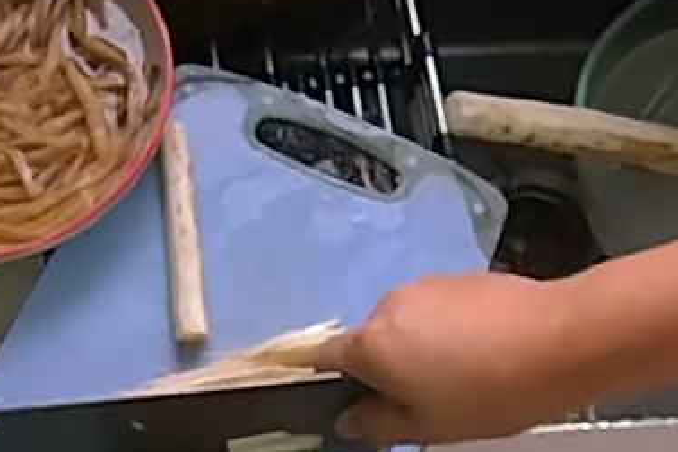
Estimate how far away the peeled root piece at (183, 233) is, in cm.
55.2
